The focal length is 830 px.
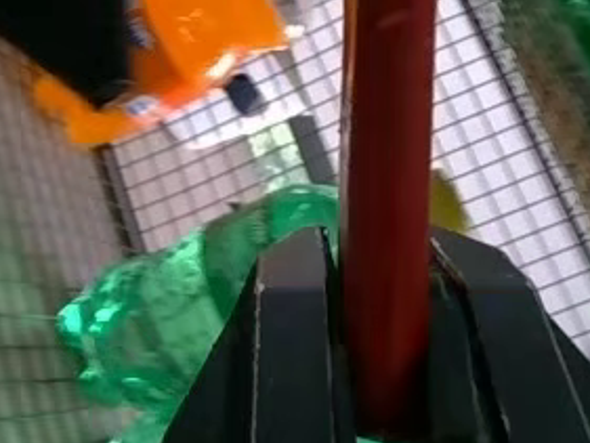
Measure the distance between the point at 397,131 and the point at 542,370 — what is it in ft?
0.077

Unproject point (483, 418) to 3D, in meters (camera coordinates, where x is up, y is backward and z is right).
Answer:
(-0.016, -0.069, 0.015)

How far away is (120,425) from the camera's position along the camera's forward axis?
1.075ft

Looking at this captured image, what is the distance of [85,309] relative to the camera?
1.060 feet

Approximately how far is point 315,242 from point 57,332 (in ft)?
0.807

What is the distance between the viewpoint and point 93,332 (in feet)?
1.053

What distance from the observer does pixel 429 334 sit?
76 mm

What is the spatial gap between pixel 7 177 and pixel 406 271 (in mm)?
277

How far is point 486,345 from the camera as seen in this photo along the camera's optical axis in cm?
7.2

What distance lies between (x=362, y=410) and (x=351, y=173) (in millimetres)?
21

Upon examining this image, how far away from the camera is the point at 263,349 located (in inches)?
2.83

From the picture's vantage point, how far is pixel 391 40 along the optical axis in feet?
0.228

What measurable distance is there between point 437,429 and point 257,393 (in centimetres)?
1.5

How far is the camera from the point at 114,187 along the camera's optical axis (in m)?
0.411

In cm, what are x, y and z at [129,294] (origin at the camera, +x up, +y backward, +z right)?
(-2.9, -32.5, -6.5)

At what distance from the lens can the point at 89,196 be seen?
38.3cm

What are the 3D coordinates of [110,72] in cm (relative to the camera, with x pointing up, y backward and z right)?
(2.3, -12.9, -2.9)
